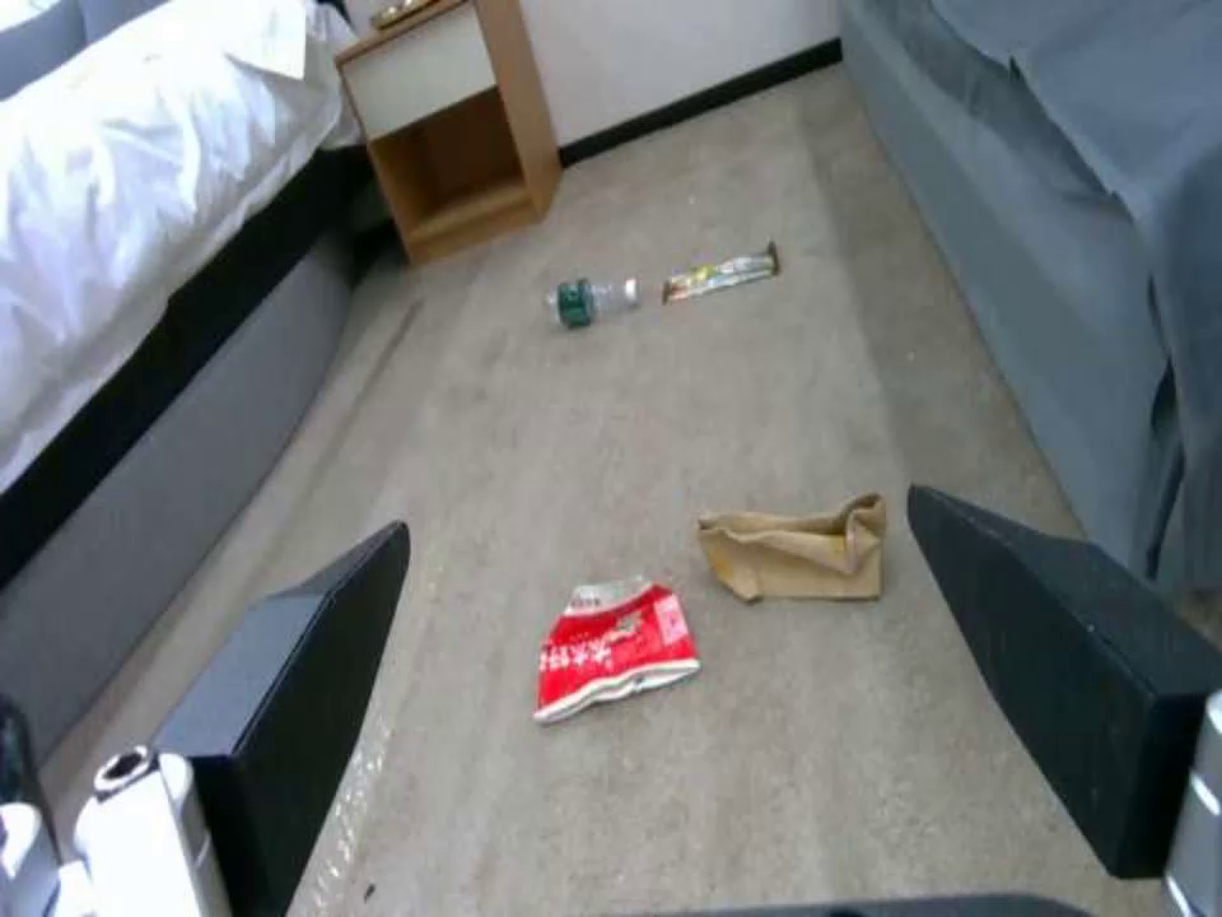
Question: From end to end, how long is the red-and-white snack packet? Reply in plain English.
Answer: At full length, the red-and-white snack packet measures close to 15.2 centimetres.

